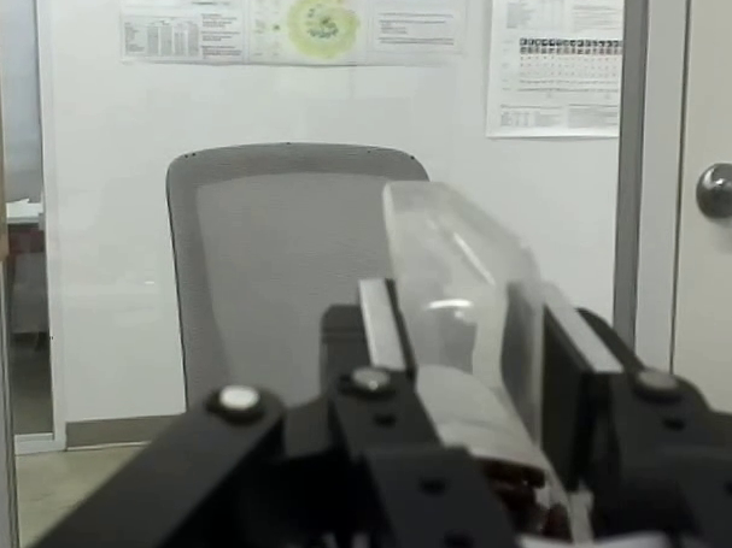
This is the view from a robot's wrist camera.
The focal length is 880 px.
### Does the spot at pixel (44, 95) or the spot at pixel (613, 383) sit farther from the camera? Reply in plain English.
The spot at pixel (44, 95) is more distant.

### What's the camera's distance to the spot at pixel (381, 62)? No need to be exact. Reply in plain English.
I'd estimate 300 centimeters.

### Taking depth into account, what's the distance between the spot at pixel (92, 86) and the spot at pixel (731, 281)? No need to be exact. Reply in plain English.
Roughly 195 centimeters in a straight line.

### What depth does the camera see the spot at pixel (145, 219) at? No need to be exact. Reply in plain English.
Estimated at 284 centimeters.

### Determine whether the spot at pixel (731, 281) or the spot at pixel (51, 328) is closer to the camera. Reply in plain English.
The nearer one is the spot at pixel (731, 281).

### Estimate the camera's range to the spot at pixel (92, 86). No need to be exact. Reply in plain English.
272 centimeters, roughly.

